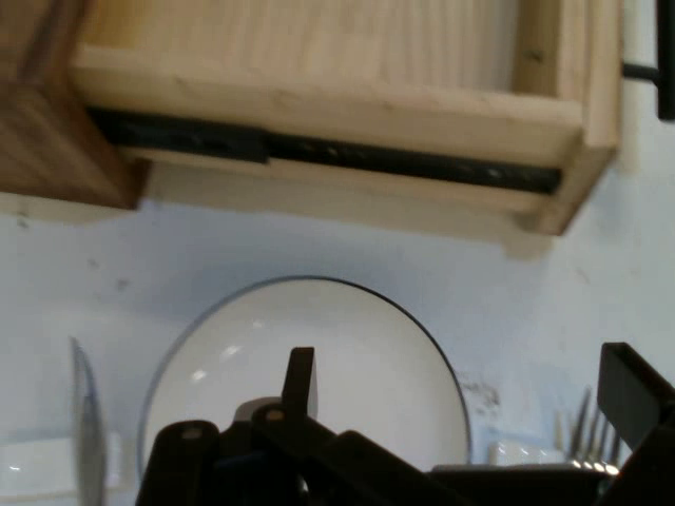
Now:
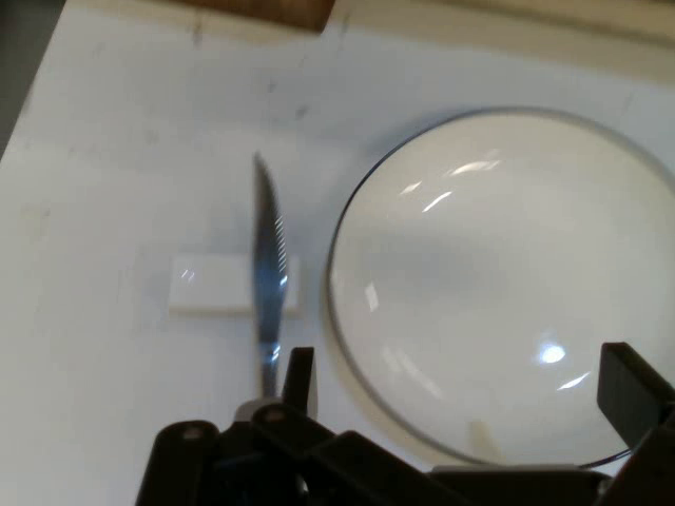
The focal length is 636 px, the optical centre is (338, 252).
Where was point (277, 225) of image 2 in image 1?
[100, 400]
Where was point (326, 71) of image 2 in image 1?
[143, 245]
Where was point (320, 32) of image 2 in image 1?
[135, 209]
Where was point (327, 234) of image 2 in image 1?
[148, 404]
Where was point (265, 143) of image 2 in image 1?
[88, 320]
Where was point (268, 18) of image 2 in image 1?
[85, 203]
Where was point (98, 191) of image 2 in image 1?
out of view
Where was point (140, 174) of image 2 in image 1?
out of view
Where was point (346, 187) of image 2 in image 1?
[165, 355]
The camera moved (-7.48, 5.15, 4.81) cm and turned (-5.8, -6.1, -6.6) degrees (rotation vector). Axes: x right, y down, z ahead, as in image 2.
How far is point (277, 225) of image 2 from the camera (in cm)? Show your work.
Match in image 1: (100, 400)
Lens distortion: small
With the camera's turn undone = (100, 400) rotated by (5.8, 6.1, 6.6) degrees = (167, 307)
Shift in x = 167 - 277 = -110 px
Pixels from centre = 167 - 338 = -171 px
Depth = (focal length * move right - pixels from centre * move ahead) / shift = (636 * (-7.48) - (-171) * 4.81) / (-110) = (-4757.28 - (-822.51)) / (-110) = -3934.77 / (-110) = 35.8 cm
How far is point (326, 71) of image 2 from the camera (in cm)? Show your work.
Match in image 1: (143, 245)
Lens distortion: small
With the camera's turn undone = (143, 245) rotated by (5.8, 6.1, 6.6) degrees = (219, 163)
Shift in x = 219 - 326 = -107 px
Pixels from centre = 219 - 338 = -119 px
Depth = (focal length * move right - pixels from centre * move ahead) / shift = (636 * (-7.48) - (-119) * 4.81) / (-107) = (-4757.28 - (-572.39)) / (-107) = -4184.89 / (-107) = 39.1 cm
